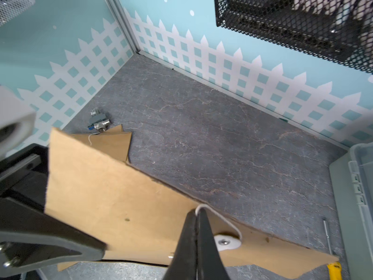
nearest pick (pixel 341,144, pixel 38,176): Pixel 38,176.
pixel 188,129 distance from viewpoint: 21 inches.
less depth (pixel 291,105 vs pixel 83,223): Pixel 83,223.
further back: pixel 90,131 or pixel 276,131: Pixel 90,131.
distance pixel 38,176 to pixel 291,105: 23 inches.
